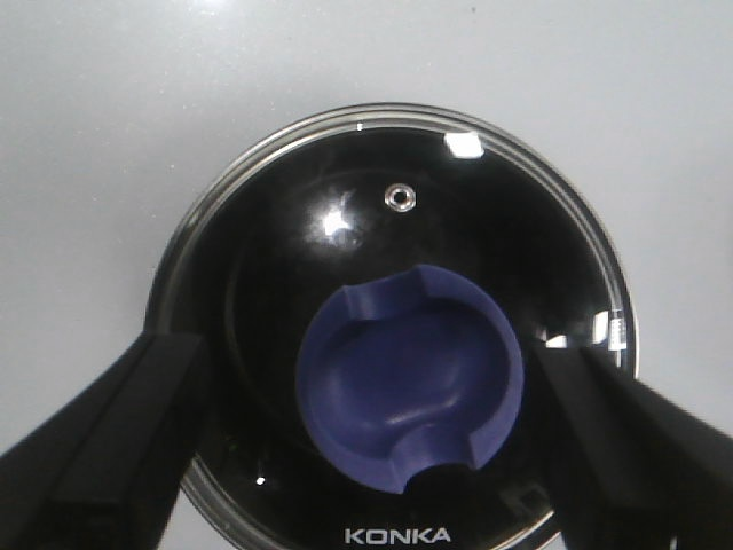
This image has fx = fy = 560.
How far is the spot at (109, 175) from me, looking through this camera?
Depth: 282 millimetres.
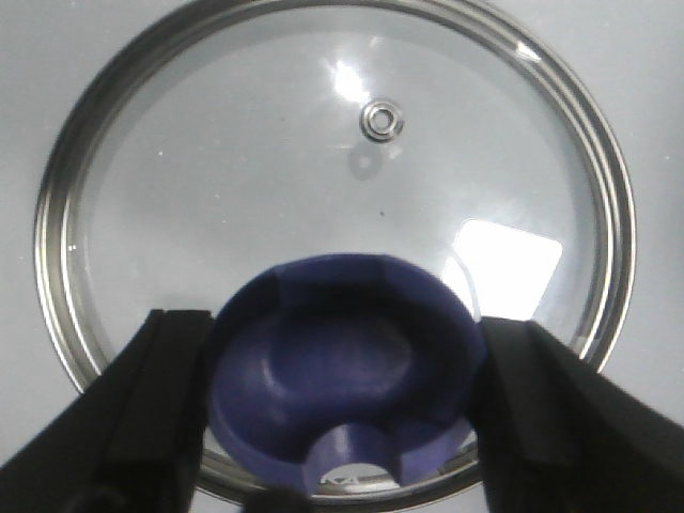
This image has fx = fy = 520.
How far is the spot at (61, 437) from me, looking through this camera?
Depth: 74 millimetres.
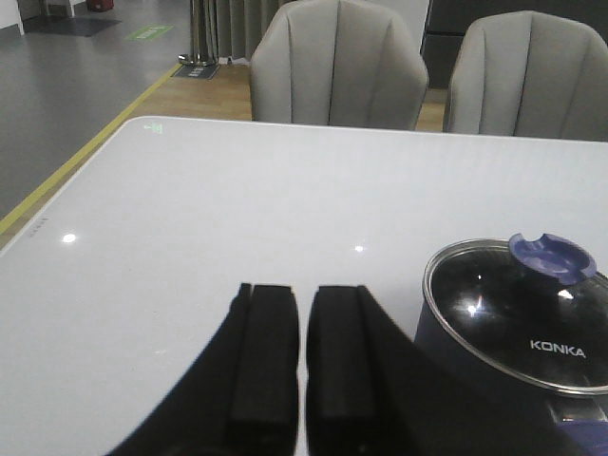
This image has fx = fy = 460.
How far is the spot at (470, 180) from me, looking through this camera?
Depth: 746 millimetres.
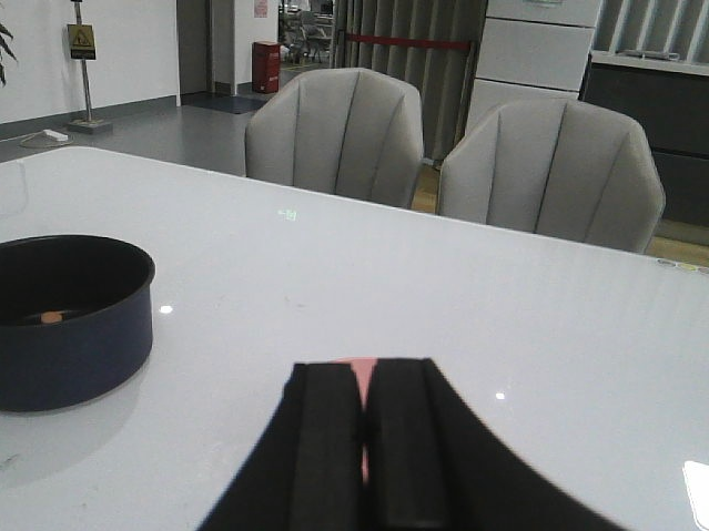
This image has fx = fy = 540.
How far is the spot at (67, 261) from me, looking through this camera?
Depth: 545 millimetres.
